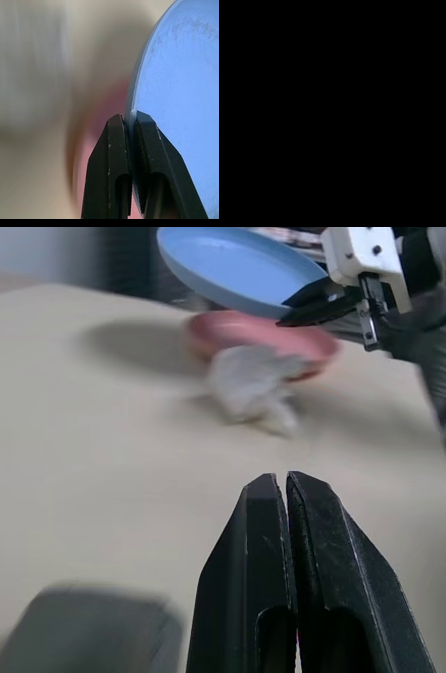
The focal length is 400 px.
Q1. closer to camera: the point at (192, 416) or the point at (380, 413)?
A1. The point at (192, 416)

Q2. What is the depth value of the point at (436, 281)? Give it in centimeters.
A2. Approx. 30.3 cm

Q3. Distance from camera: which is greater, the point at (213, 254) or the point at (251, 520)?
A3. The point at (213, 254)

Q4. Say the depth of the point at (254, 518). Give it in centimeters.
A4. Approx. 7.3 cm

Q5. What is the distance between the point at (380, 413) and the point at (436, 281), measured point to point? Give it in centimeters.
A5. Approx. 12.9 cm

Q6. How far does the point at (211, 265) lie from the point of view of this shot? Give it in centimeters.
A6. Approx. 41.1 cm

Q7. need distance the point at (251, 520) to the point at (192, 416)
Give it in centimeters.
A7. Approx. 26.9 cm

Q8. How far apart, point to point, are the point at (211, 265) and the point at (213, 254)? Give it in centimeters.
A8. Approx. 3.3 cm

